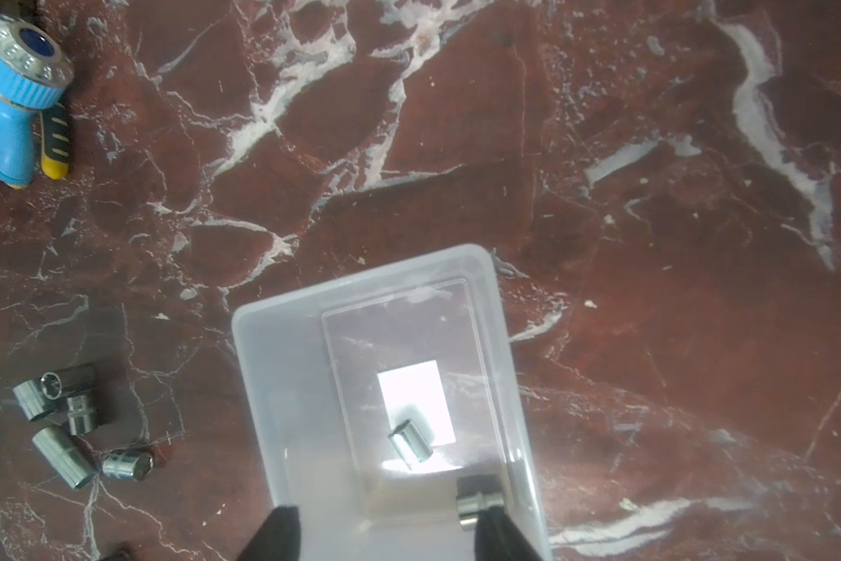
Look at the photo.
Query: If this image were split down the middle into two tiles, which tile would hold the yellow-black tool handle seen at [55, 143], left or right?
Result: Left
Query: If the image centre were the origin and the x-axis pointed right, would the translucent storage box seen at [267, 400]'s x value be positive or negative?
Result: Negative
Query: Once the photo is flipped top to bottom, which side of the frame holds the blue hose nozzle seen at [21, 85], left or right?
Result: Left
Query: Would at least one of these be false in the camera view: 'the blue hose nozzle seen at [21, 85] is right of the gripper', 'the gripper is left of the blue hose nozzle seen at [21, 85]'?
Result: Yes
